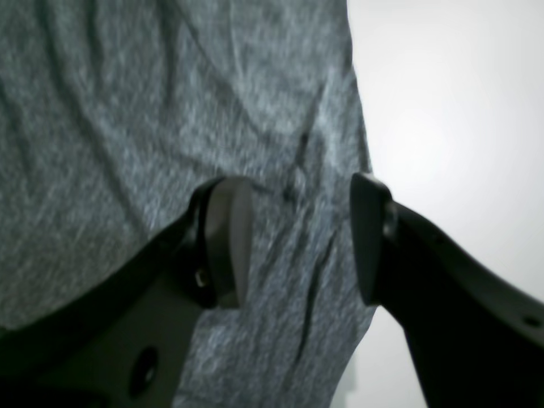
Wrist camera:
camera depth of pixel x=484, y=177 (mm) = 226
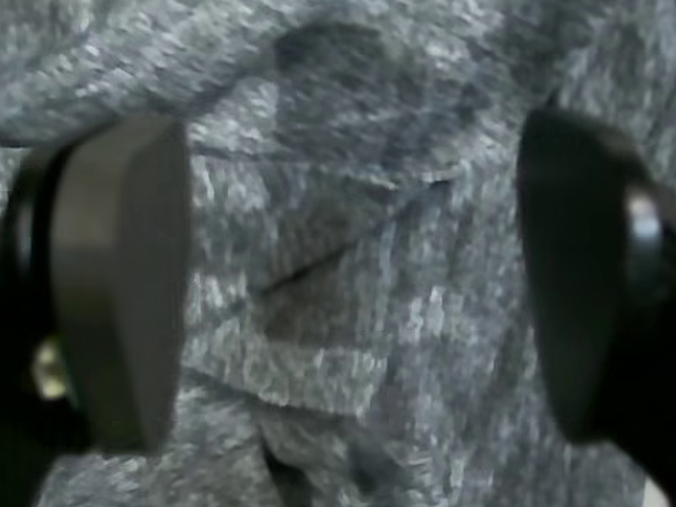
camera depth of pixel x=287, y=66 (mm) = 164
